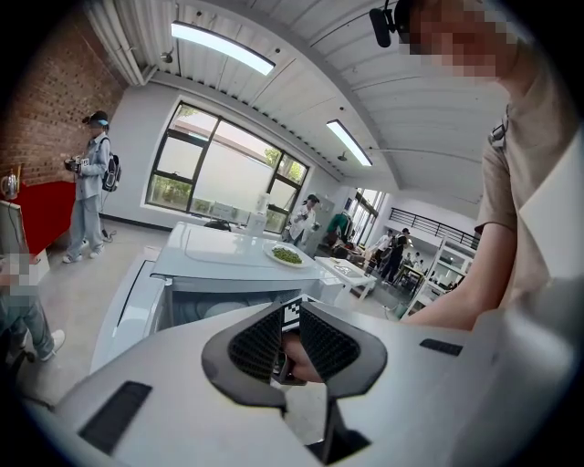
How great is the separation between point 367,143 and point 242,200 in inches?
116.89

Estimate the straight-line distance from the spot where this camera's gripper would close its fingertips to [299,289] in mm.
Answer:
248

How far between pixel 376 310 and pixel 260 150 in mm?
4398

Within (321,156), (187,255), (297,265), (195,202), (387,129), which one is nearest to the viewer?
(187,255)

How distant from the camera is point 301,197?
12.778 ft

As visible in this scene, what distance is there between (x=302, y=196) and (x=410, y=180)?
9.162ft

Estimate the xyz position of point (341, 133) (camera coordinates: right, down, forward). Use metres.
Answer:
(0.734, -1.489, 1.674)

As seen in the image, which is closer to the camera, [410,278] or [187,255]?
[187,255]

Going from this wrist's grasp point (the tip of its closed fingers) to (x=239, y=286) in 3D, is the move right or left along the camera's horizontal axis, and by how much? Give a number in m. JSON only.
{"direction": "left", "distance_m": 0.102}

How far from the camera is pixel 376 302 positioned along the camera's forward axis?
8.856 ft

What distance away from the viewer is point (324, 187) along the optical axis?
13.344 feet

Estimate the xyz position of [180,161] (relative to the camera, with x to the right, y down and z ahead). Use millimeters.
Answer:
(-2233, -1501, 2155)

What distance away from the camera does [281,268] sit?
0.34 m

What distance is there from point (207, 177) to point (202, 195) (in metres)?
0.41

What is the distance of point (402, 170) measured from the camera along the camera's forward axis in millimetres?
2303

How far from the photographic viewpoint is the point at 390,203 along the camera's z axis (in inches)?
222.60

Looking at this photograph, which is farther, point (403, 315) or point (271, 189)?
point (271, 189)

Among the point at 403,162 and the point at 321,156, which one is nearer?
the point at 403,162

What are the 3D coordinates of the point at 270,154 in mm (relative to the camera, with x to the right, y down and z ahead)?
(-512, -2046, 3159)

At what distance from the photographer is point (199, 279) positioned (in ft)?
0.62

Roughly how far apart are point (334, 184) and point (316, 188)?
793 mm

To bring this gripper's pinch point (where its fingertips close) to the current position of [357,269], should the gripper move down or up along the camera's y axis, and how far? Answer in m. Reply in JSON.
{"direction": "down", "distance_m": 0.431}

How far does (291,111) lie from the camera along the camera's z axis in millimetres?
2020

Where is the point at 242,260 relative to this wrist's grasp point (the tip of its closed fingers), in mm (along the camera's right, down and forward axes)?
(-117, 1, 189)

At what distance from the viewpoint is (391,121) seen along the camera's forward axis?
1.34 m

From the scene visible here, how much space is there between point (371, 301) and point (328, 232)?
269.4 cm

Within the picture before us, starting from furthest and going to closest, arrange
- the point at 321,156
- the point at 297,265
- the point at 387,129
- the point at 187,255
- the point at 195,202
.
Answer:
1. the point at 321,156
2. the point at 195,202
3. the point at 387,129
4. the point at 297,265
5. the point at 187,255
